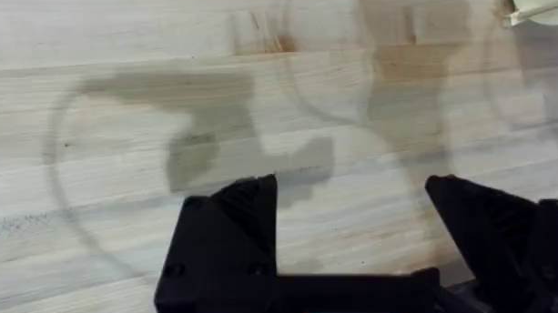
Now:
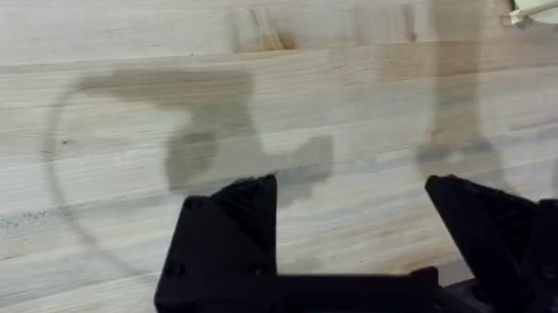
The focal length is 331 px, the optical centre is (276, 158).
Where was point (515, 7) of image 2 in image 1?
[515, 9]
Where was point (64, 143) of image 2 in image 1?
[66, 146]
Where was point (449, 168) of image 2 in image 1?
[450, 169]
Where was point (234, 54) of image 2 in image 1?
[234, 56]
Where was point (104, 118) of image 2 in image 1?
[105, 121]
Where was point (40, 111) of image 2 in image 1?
[42, 114]
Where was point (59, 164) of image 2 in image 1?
[61, 166]
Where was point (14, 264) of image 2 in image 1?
[16, 266]
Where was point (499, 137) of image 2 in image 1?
[500, 138]
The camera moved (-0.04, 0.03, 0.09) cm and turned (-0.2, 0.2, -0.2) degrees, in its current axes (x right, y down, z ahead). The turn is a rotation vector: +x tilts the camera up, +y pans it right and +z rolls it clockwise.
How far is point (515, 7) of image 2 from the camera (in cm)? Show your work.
Match in image 1: (515, 9)
Lens distortion: small
With the camera's turn undone = (515, 9) rotated by (0.2, -0.2, 0.2) degrees = (514, 9)
Shift in y = 9 - 7 = 2 px, too small to triangulate
Depth by eye ~ 46.3 cm
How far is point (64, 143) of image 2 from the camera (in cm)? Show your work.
Match in image 1: (66, 146)
Lens distortion: small
With the camera's turn undone = (66, 146) rotated by (0.2, -0.2, 0.2) degrees = (64, 144)
Shift in y = 144 - 143 = 1 px, too small to triangulate
Depth by eye ~ 32.7 cm
